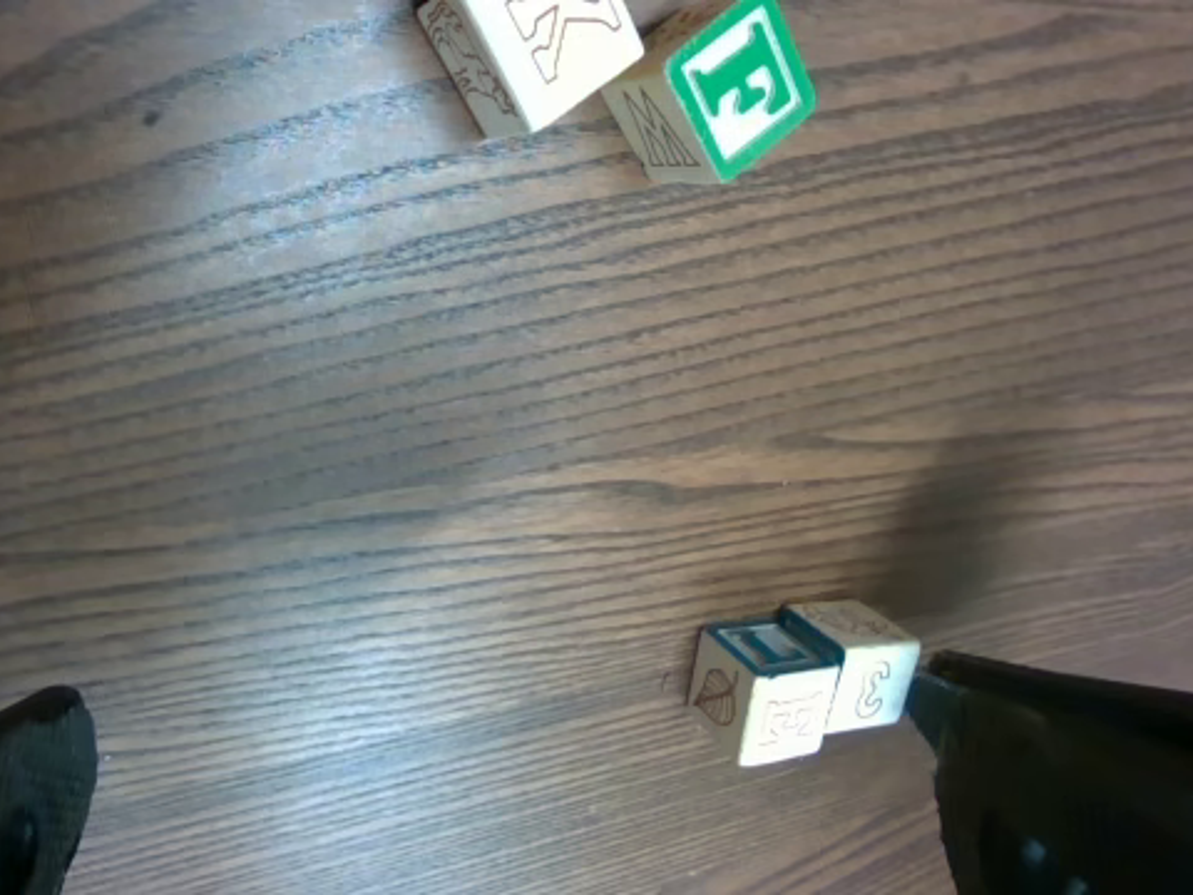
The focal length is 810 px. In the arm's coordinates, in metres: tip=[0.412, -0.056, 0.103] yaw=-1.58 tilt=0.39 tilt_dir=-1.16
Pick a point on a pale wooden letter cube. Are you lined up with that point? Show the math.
Pale wooden letter cube: at (764, 679)
Where the gripper would land: (338, 460)
Offset right in the picture ≈ 0.112 m
Offset up in the picture ≈ -0.067 m
Picture right, in the arm's axes = (cos(yaw), sin(yaw)) = (cos(-1.58), sin(-1.58)) = (-0.009, -1.000)
Picture up, in the arm's axes = (-sin(yaw), cos(yaw)) = (1.000, -0.009)
Move = offset right · picture right + offset up · picture up = 0.112 · (-0.009, -1.000) + (-0.067) · (1.000, -0.009) = (-0.068, -0.111) m
Target = tip + move = (0.412, -0.056) + (-0.068, -0.111) = (0.344, -0.167) m
Distance to move = √((-0.068)² + (-0.111)²) = 0.130 m
Lined up (within 0.02 m)? 0.130 ≥ 0.02, so no
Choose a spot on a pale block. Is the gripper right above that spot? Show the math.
Pale block: at (841, 625)
Where the gripper would land: (338, 460)
Offset right in the picture ≈ 0.153 m
Offset up in the picture ≈ -0.067 m
Picture right, in the arm's axes = (cos(yaw), sin(yaw)) = (cos(-1.58), sin(-1.58)) = (-0.009, -1.000)
Picture up, in the arm's axes = (-sin(yaw), cos(yaw)) = (1.000, -0.009)
Move = offset right · picture right + offset up · picture up = 0.153 · (-0.009, -1.000) + (-0.067) · (1.000, -0.009) = (-0.068, -0.152) m
Target = tip + move = (0.412, -0.056) + (-0.068, -0.152) = (0.344, -0.208) m
Distance to move = √((-0.068)² + (-0.152)²) = 0.167 m
Lined up (within 0.02 m)? 0.167 ≥ 0.02, so no
